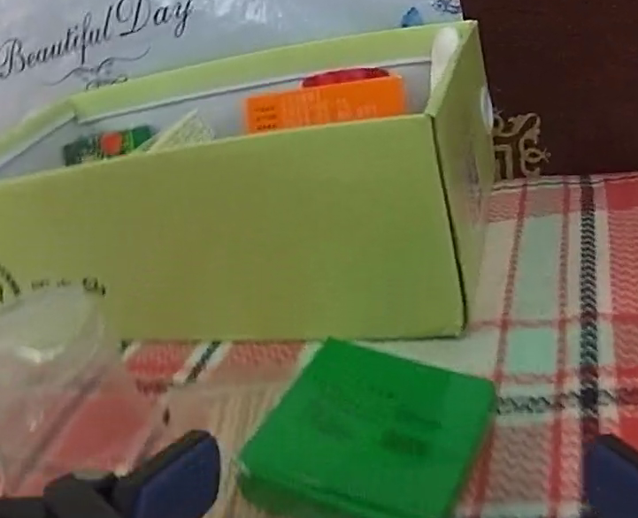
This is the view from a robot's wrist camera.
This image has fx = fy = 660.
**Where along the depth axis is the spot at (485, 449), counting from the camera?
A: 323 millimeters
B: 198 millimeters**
B: 198 millimeters

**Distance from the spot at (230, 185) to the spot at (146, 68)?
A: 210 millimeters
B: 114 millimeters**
A: 210 millimeters

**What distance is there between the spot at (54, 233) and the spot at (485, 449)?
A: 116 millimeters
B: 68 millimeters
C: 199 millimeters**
C: 199 millimeters

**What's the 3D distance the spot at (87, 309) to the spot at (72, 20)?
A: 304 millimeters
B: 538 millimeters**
A: 304 millimeters

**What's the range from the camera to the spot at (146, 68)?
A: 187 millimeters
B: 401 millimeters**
B: 401 millimeters

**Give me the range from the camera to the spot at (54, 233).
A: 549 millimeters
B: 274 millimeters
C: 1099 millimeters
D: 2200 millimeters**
B: 274 millimeters

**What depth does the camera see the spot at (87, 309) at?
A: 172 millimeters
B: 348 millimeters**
A: 172 millimeters

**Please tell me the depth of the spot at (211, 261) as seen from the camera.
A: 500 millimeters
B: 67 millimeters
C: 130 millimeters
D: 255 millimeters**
D: 255 millimeters

